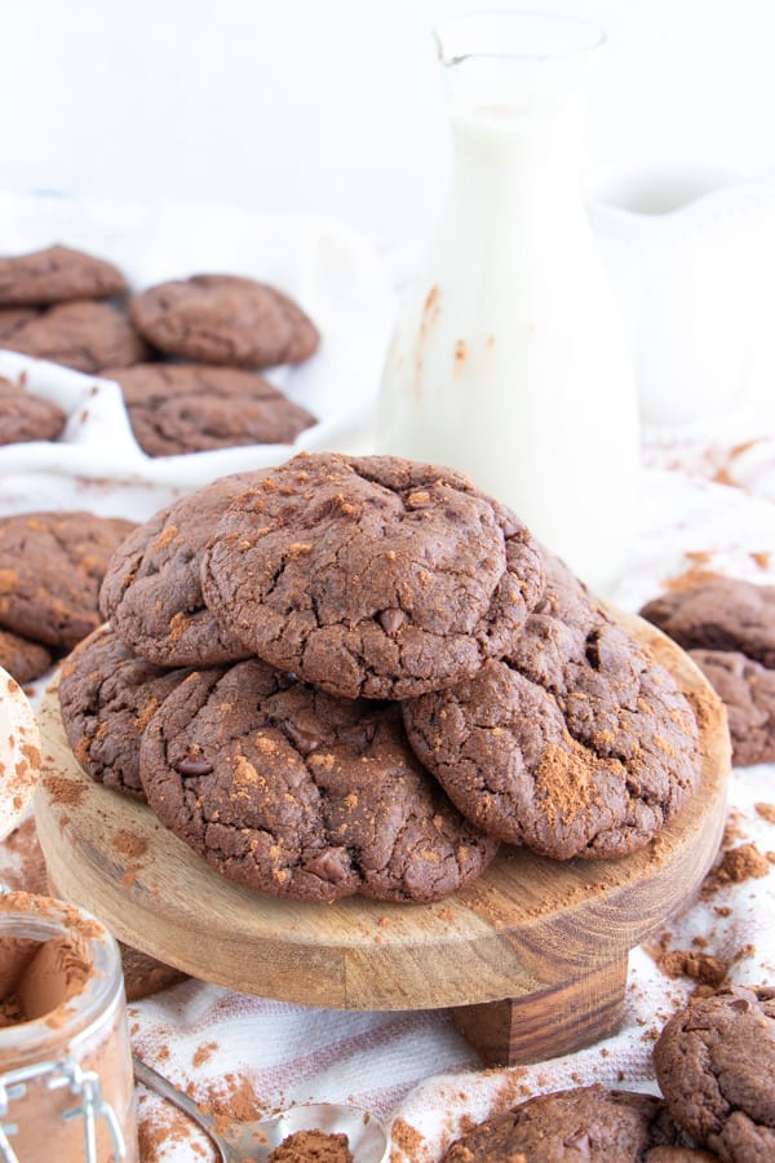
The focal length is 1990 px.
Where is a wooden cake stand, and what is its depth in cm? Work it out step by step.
Pixel: (377, 950)
Edge pixels: (57, 893), (667, 914)
Size in the image = √((667 - 57)² + (914 - 893)²) = 610 px
Physical size ≈ 14.2 cm
Depth = focal length × physical size / size in the image = 1990 × 14.2 / 610 = 46.3 cm
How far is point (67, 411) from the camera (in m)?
0.757
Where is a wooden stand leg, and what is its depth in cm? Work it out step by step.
Pixel: (547, 1018)
Edge pixels: (468, 1040), (623, 995)
Size in the image = √((623 - 468)² + (1040 - 995)²) = 161 px
Physical size ≈ 3.9 cm
Depth = focal length × physical size / size in the image = 1990 × 3.9 / 161 = 48.2 cm
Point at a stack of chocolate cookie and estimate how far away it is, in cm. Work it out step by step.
Pixel: (370, 686)
Edge pixels: (96, 635), (695, 748)
Size in the image = √((695 - 96)² + (748 - 635)²) = 610 px
Physical size ≈ 14.3 cm
Depth = focal length × physical size / size in the image = 1990 × 14.3 / 610 = 46.7 cm
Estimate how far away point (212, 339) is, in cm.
83.2
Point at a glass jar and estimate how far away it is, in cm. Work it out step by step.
Pixel: (519, 303)
Edge pixels: (500, 12), (593, 586)
Size in the image = √((593 - 500)² + (586 - 12)²) = 581 px
Physical size ≈ 17.9 cm
Depth = focal length × physical size / size in the image = 1990 × 17.9 / 581 = 61.3 cm
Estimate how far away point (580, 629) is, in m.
0.497
